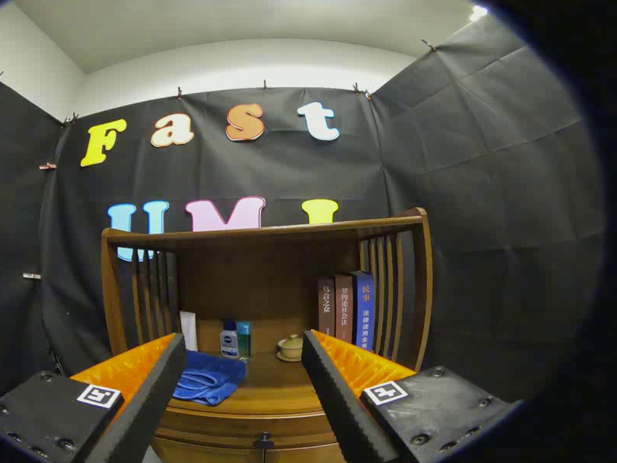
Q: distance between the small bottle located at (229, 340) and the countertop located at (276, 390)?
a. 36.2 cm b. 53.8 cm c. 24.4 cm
c.
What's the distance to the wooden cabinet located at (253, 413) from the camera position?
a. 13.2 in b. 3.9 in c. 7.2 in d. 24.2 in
a.
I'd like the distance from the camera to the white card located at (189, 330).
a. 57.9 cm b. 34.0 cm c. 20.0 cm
a.
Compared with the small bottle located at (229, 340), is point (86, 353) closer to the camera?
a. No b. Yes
a.
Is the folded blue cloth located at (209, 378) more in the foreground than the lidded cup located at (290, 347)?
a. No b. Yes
b.
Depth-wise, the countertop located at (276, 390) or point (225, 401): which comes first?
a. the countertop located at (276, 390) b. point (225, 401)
b.
